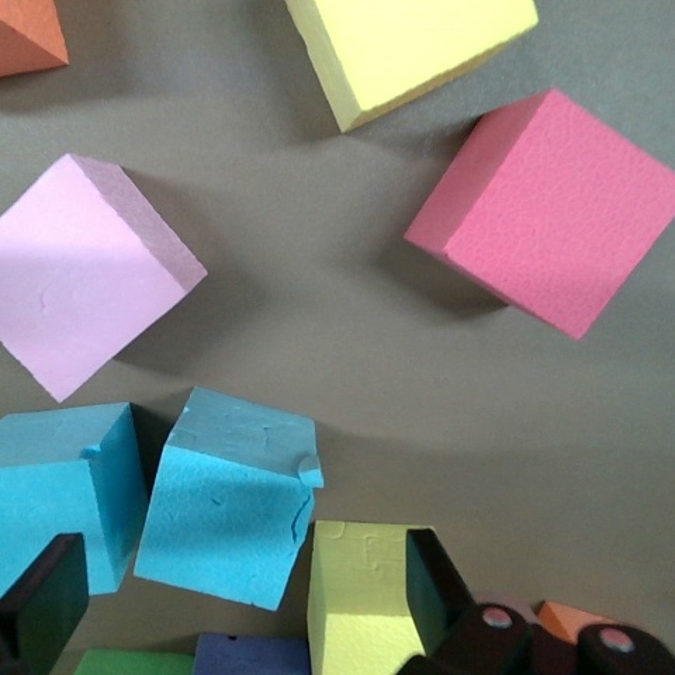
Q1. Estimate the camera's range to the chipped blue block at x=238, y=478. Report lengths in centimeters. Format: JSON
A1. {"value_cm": 20.0}

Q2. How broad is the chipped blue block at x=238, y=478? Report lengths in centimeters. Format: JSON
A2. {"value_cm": 5.9}

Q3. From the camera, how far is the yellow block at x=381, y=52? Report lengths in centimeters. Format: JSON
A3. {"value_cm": 16.4}

